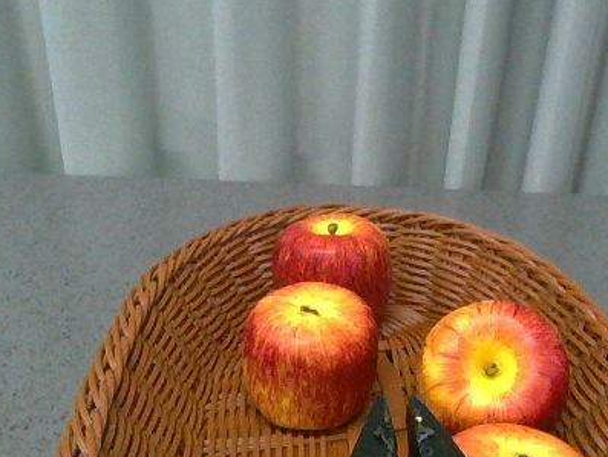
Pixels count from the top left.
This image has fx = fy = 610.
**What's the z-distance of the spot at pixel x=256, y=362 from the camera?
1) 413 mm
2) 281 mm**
2

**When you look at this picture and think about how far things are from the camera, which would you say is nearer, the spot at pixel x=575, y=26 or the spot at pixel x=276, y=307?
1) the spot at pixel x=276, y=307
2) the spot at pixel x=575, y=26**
1

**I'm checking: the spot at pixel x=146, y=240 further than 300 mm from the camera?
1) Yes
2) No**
1

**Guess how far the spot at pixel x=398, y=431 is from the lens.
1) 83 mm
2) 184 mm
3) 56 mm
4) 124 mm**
1

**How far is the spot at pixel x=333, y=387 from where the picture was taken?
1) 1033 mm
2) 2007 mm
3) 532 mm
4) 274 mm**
4

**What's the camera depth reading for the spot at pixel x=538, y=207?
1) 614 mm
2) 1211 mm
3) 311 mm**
1

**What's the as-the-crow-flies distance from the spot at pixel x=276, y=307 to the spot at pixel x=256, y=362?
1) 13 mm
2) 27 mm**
2

